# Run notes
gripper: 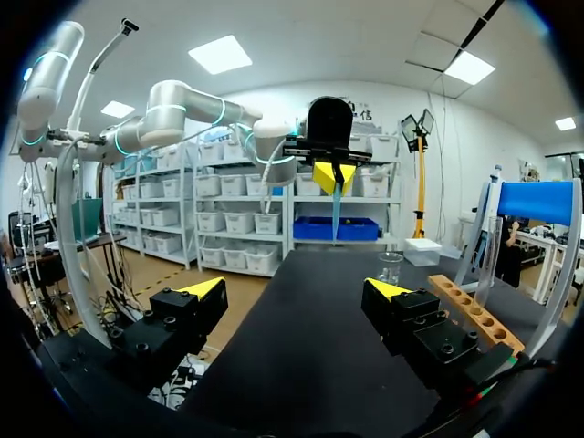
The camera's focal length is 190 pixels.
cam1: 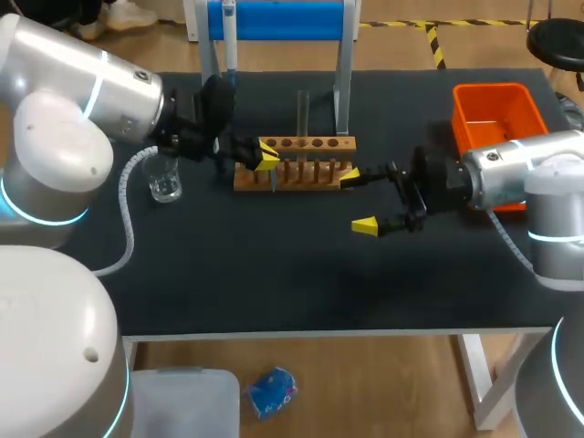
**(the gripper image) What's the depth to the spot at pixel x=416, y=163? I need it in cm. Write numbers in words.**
two hundred ten centimetres

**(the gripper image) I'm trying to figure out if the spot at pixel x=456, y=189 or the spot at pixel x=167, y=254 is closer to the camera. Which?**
the spot at pixel x=456, y=189

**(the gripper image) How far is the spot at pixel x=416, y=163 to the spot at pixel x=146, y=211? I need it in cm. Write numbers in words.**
three hundred ninety-five centimetres

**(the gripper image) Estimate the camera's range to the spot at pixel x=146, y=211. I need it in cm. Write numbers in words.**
two hundred thirty-three centimetres

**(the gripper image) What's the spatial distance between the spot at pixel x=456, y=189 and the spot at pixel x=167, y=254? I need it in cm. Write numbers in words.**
four hundred thirty-one centimetres

